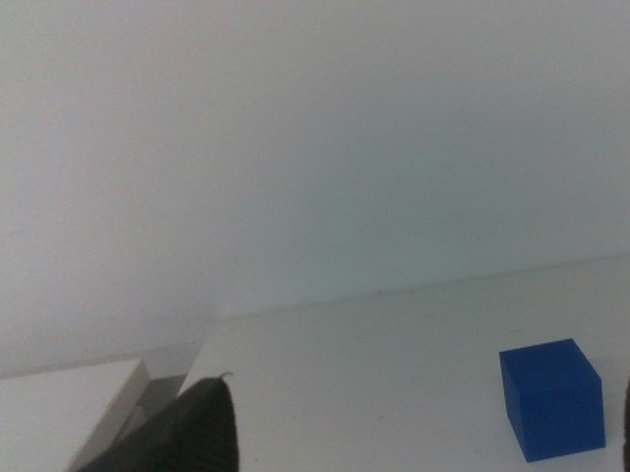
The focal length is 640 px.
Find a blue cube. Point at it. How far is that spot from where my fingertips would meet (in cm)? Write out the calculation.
Where the fingertips would meet: pixel (430, 421), depth ≈ 11.9 cm
Blue cube: pixel (554, 400), depth ≈ 37.5 cm
Ahead = object depth − fingertip depth = 37.5 − 11.9 = 25.6 cm
Right of the fingertips ≈ 8.1 cm
Down from the fingertips ≈ 5.4 cm
Distance = √(ahead² + right² + down²) = √(25.6² + 8.1² + 5.4²) = 27.4 cm
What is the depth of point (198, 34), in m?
0.555
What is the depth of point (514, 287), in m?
0.618
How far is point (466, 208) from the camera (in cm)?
62.3
